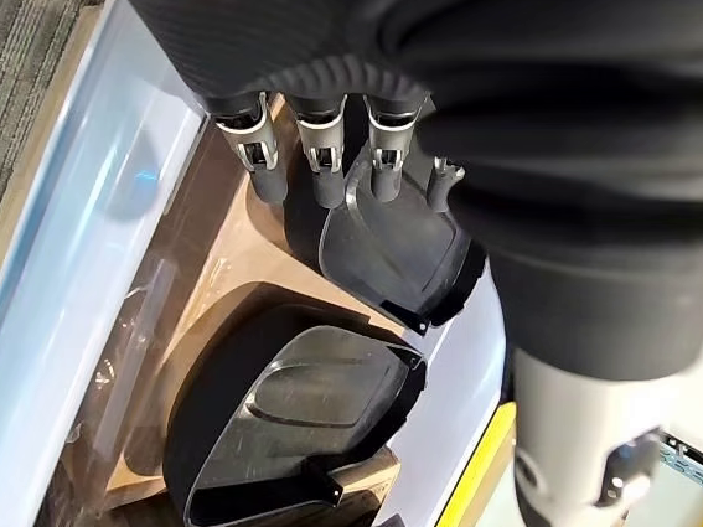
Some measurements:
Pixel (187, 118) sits 5.5 inches from the camera.
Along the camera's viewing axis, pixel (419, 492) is 19.0 inches out.
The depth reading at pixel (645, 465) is 2.4 inches.
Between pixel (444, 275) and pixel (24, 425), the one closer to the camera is pixel (24, 425).
